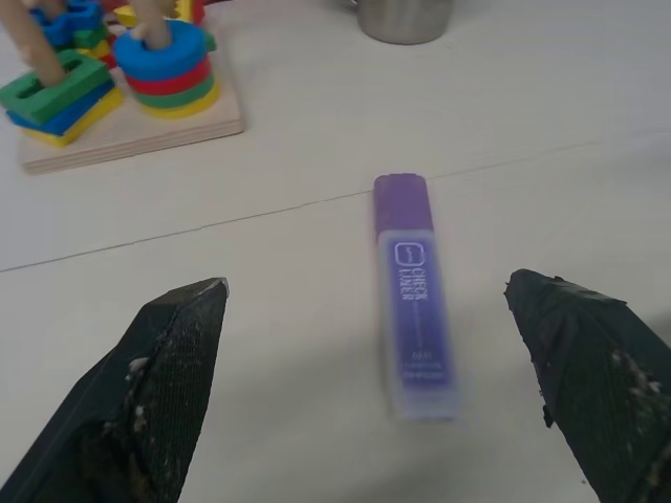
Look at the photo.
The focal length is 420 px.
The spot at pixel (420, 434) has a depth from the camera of 6 inches.
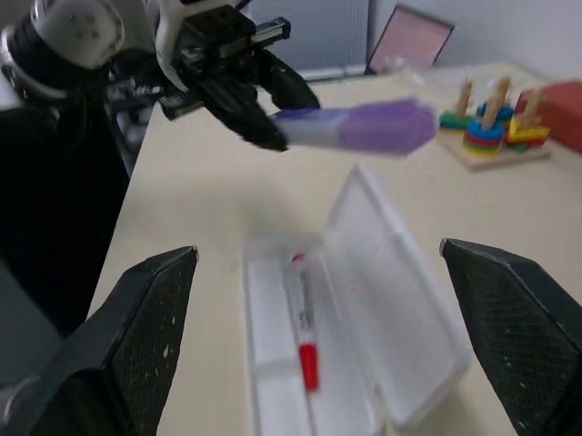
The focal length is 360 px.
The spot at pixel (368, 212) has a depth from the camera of 11 inches.
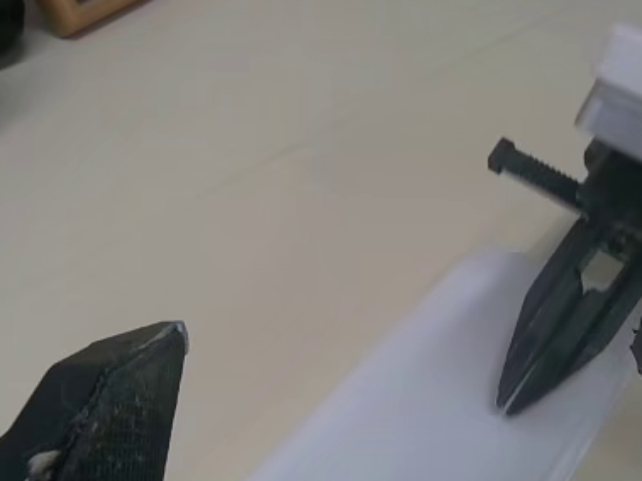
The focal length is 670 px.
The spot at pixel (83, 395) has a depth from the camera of 3 inches.
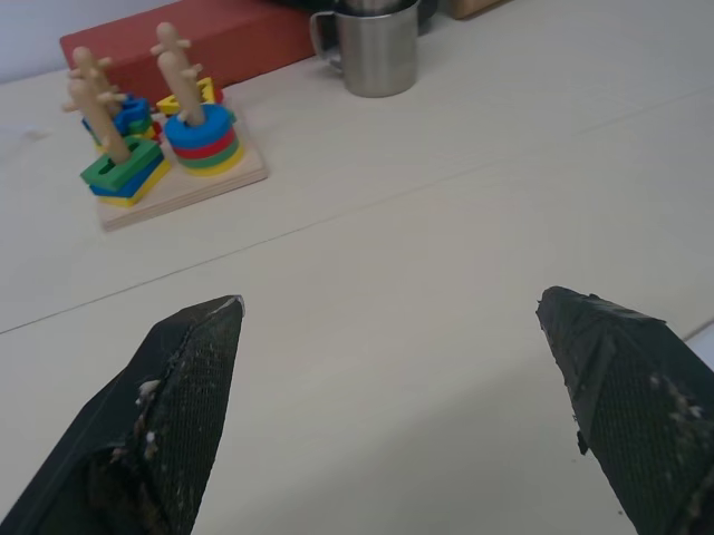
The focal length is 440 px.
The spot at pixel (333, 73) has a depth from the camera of 18 inches.
